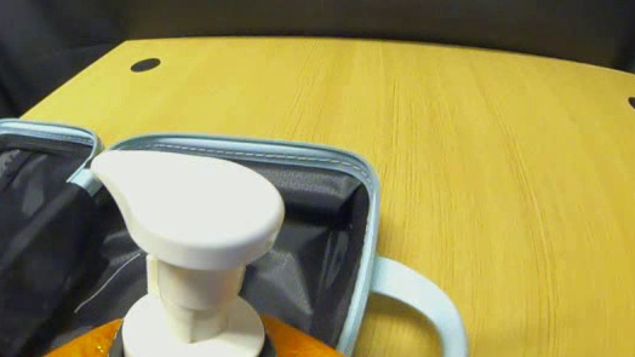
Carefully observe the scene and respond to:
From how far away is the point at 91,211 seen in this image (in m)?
0.278

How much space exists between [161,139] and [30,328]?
205mm

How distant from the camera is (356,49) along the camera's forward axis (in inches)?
25.08

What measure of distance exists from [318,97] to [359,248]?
1.061 feet

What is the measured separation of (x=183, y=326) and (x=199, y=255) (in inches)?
1.56

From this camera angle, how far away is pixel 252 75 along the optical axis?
555mm

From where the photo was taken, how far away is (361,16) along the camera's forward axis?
62.8 cm

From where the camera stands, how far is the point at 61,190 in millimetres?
262

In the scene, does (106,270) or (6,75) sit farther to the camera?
(6,75)

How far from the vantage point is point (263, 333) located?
12.2 centimetres

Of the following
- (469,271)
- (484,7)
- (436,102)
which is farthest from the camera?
(484,7)

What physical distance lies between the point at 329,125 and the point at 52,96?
1.569 ft

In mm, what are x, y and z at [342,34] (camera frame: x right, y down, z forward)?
(59, -287, 657)

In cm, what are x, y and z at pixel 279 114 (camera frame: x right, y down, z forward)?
(-4.6, -9.1, 47.9)

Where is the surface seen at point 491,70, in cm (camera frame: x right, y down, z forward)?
(30.8, -18.9, 58.7)

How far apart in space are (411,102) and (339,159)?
0.844 feet

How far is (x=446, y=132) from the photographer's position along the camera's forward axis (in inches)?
17.94

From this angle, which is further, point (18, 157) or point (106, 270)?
point (18, 157)

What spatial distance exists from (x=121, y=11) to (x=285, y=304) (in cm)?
70.2

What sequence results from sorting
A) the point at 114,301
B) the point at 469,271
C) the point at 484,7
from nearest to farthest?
the point at 114,301, the point at 469,271, the point at 484,7

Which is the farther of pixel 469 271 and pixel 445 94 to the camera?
pixel 445 94

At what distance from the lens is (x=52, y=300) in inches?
8.29

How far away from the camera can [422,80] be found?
0.555m
